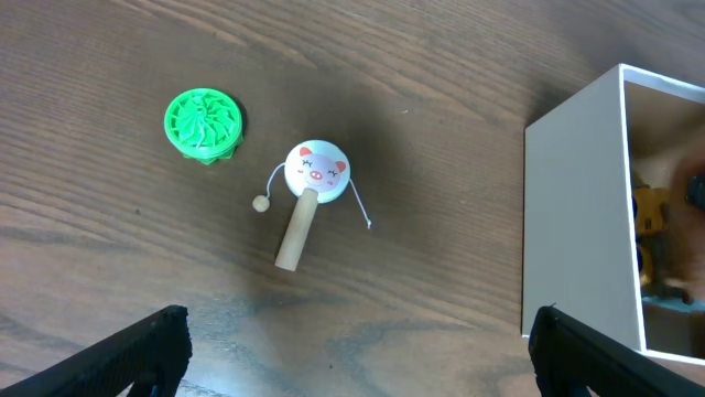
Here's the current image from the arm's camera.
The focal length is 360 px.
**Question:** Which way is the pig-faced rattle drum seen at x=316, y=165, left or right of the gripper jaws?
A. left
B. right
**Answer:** A

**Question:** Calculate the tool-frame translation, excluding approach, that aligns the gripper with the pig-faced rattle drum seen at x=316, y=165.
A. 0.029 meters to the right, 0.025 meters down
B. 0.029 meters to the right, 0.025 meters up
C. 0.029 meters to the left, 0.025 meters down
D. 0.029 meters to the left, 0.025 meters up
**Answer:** C

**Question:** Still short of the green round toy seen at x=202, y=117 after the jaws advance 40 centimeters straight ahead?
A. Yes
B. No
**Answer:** B

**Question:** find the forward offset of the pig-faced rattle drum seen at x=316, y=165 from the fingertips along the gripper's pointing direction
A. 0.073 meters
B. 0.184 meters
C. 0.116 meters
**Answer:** B

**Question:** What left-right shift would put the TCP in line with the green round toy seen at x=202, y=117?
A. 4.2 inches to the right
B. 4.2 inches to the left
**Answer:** B

